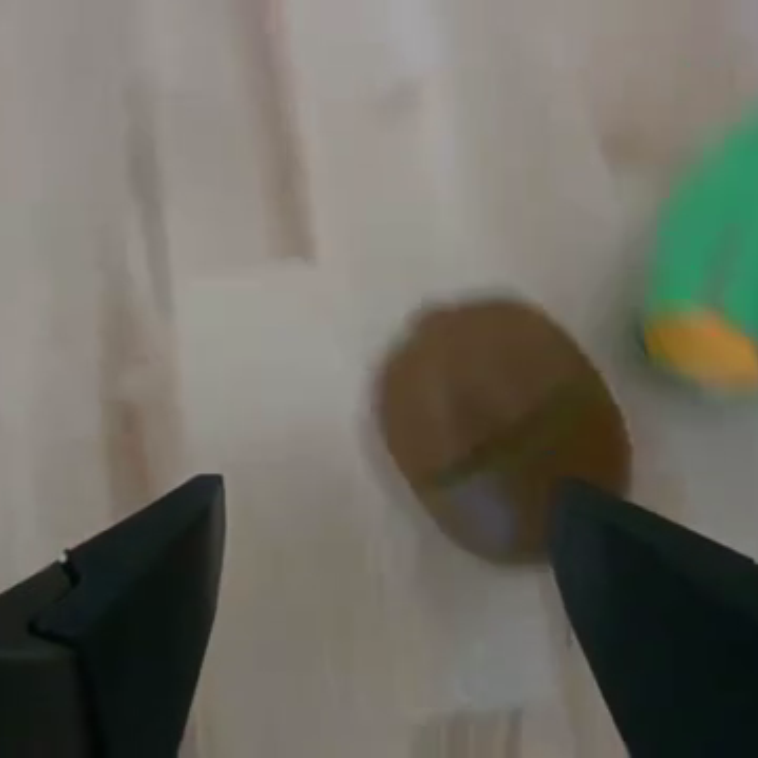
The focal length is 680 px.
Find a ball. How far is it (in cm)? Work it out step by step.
Pixel: (504, 428)
Edge pixels: (414, 492), (582, 353)
Size in pixels = sqrt((582 - 414)^2 + (492 - 353)^2) = 218 px
Real size: about 5.5 cm
Depth = focal length * real size / size in pixels = 680 * 5.5 / 218 = 17.2 cm
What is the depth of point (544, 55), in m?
0.226
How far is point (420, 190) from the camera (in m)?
0.218
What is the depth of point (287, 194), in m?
0.217
